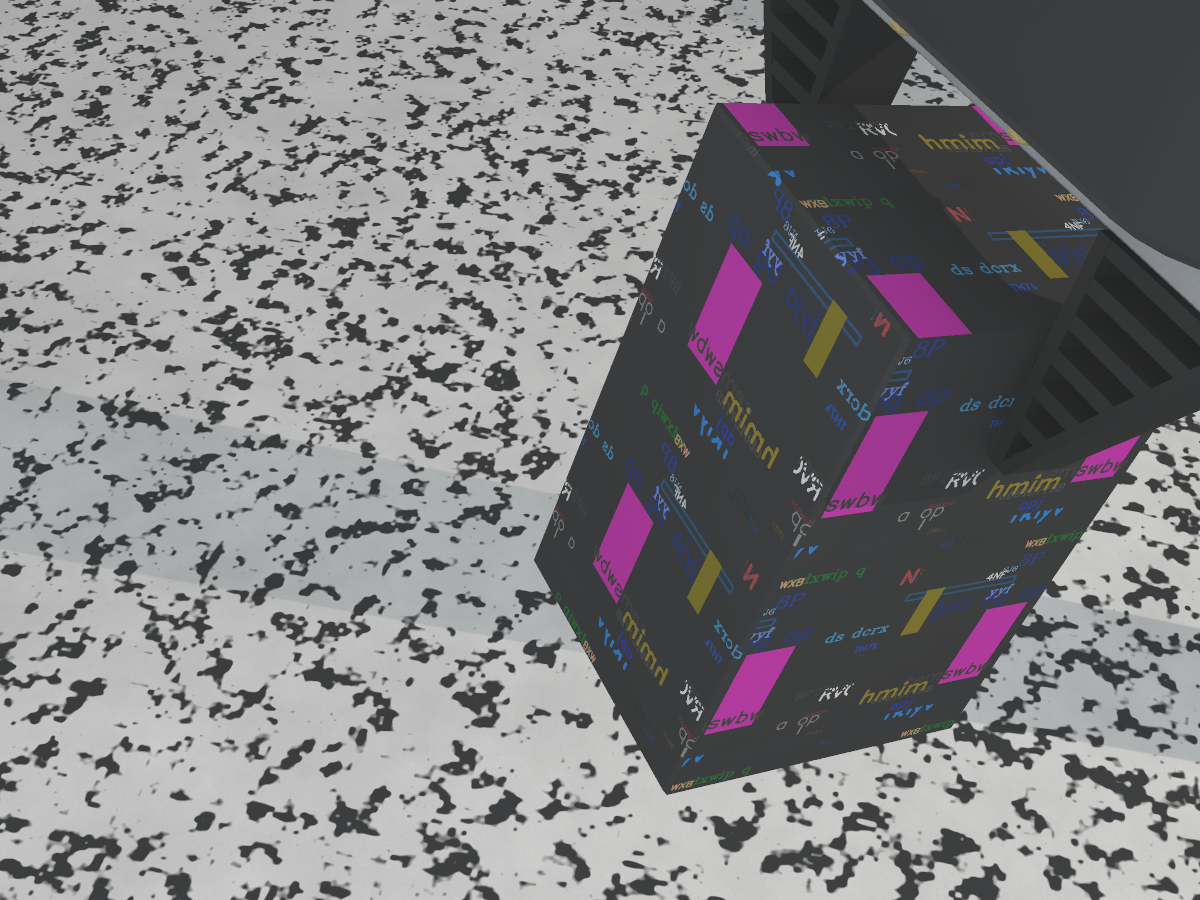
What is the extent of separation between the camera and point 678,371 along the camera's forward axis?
0.318 metres

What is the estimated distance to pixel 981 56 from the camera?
0.270 meters

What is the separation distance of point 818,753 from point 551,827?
33.9cm

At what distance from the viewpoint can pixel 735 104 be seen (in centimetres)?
30.3

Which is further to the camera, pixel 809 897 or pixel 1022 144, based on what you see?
pixel 809 897

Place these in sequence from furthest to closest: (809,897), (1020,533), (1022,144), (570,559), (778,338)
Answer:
(809,897)
(570,559)
(1020,533)
(778,338)
(1022,144)

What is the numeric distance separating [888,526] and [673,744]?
2.54 inches

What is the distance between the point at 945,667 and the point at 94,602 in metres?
0.503

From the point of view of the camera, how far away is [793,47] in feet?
1.069

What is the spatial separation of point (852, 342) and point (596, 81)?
33.25 inches

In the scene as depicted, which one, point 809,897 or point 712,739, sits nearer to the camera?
point 712,739

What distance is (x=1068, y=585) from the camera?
30.48 inches

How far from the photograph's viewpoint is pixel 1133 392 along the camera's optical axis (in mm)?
263

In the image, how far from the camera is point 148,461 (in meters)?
0.826

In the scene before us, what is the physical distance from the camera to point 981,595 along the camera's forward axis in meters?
0.336

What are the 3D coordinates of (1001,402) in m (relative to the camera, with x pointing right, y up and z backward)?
(0.067, 0.008, -0.288)

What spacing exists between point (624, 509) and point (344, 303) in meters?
0.604

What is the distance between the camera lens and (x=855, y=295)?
0.273 meters

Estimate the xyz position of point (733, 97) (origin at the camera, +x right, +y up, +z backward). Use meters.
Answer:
(0.084, 0.221, -1.077)

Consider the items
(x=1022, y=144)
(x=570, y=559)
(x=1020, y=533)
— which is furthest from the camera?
(x=570, y=559)

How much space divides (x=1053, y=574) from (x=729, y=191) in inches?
4.23

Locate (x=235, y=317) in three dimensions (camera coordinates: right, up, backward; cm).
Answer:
(-19.3, 7.0, -90.9)

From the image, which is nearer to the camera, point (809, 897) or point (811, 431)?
point (811, 431)
